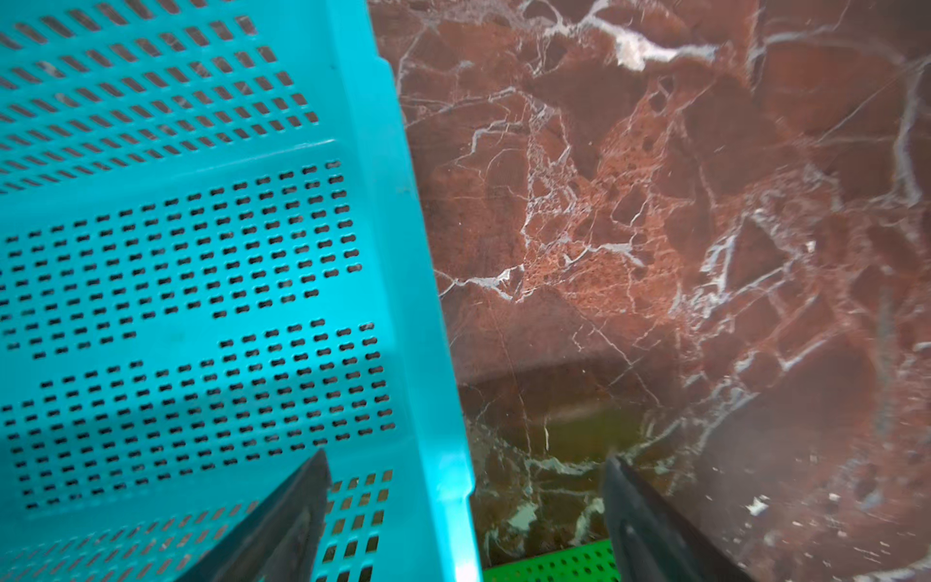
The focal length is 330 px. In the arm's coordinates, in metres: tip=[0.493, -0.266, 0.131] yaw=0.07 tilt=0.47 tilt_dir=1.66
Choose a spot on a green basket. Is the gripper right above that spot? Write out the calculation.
Green basket: at (586, 562)
Spot straight below the gripper: (461, 454)
Gap right in the picture ≈ 0.078 m
Gap up in the picture ≈ -0.111 m
Picture right, in the arm's axes = (cos(yaw), sin(yaw)) = (cos(0.07), sin(0.07)) = (0.998, 0.070)
Picture up, in the arm's axes = (-sin(yaw), cos(yaw)) = (-0.070, 0.998)
Move = gap right × picture right + gap up × picture up = 0.078 × (0.998, 0.070) + (-0.111) × (-0.070, 0.998) = (0.086, -0.105) m
Target = tip + move = (0.493, -0.266) + (0.086, -0.105) = (0.579, -0.371) m
Length of the move = √(0.086² + (-0.105)²) = 0.136 m
Lined up (within 0.02 m)? 0.136 ≥ 0.02, so no
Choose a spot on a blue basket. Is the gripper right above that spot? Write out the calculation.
Blue basket: at (221, 322)
Spot straight below the gripper: (461, 454)
Gap right in the picture ≈ -0.152 m
Gap up in the picture ≈ 0.033 m
Picture right, in the arm's axes = (cos(yaw), sin(yaw)) = (cos(0.07), sin(0.07)) = (0.998, 0.070)
Picture up, in the arm's axes = (-sin(yaw), cos(yaw)) = (-0.070, 0.998)
Move = gap right × picture right + gap up × picture up = -0.152 × (0.998, 0.070) + 0.033 × (-0.070, 0.998) = (-0.154, 0.022) m
Target = tip + move = (0.493, -0.266) + (-0.154, 0.022) = (0.339, -0.244) m
Length of the move = √((-0.154)² + 0.022²) = 0.156 m
Lined up (within 0.02 m)? 0.156 ≥ 0.02, so no
